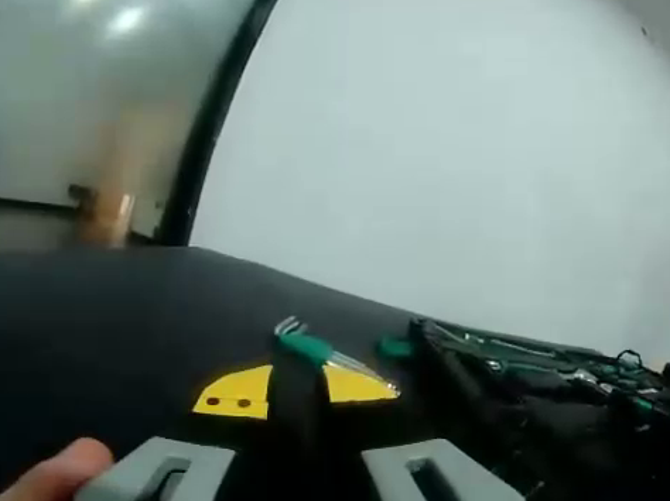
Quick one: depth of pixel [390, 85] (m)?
0.615
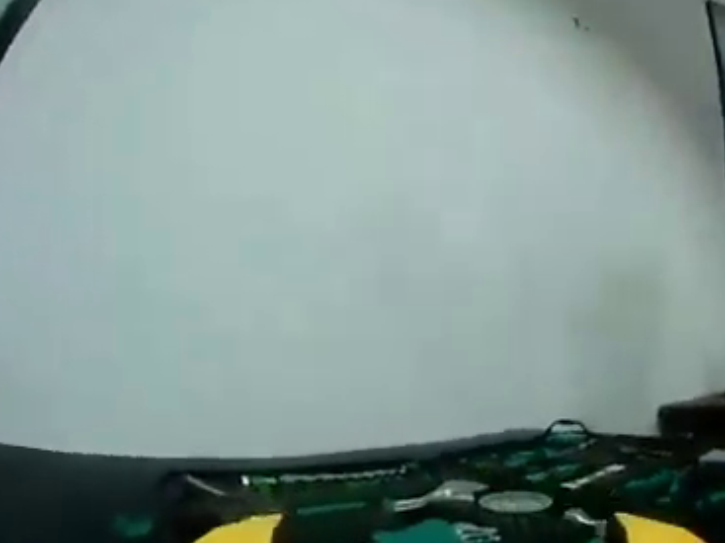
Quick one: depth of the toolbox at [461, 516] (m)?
0.232
